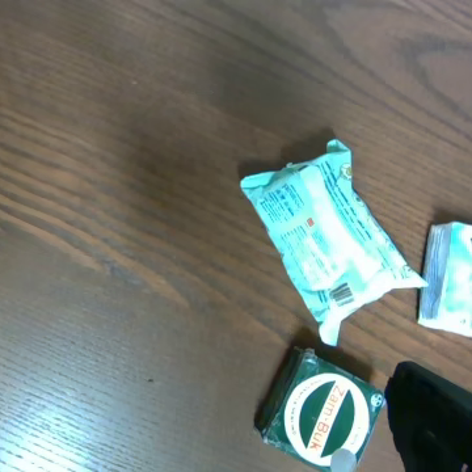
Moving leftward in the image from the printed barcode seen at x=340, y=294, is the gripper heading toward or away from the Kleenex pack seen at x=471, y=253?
away from
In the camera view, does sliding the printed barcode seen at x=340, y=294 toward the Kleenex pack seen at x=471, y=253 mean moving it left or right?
right
